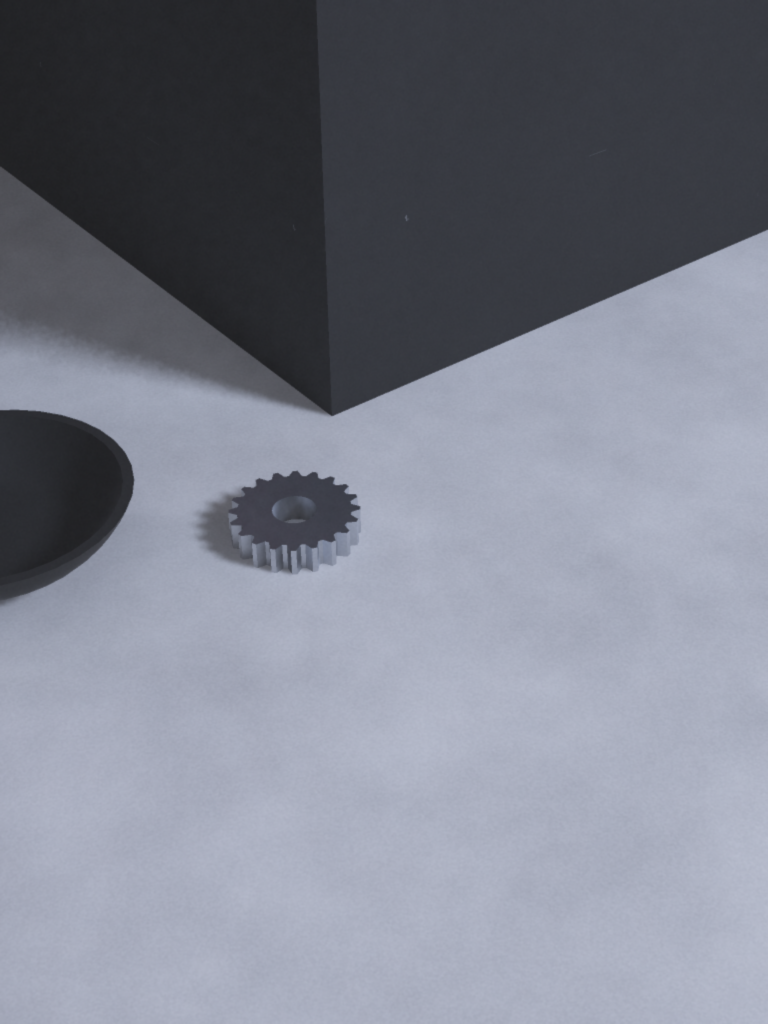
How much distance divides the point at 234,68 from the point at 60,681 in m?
0.179

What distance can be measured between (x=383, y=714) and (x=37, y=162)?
30.1cm

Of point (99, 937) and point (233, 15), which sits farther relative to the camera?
point (233, 15)

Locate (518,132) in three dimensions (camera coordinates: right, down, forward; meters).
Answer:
(0.039, -0.111, 0.475)

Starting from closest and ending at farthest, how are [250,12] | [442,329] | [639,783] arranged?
[639,783] < [250,12] < [442,329]

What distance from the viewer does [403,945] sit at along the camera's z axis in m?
0.331

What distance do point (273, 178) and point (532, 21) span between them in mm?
85

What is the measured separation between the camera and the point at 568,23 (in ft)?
1.529

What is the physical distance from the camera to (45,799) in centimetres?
36.4

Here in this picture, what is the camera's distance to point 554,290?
52.0cm

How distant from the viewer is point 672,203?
0.535m

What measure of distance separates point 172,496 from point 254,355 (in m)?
0.075

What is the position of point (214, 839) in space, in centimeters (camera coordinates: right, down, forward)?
(-3.7, 7.2, 35.4)

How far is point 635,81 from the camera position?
49.5 centimetres

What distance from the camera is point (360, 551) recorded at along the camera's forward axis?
0.434 m

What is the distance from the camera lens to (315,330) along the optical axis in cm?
47.3

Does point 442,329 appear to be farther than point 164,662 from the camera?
Yes

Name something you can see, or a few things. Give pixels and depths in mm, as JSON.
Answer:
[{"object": "gear", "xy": [295, 540], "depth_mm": 425}]
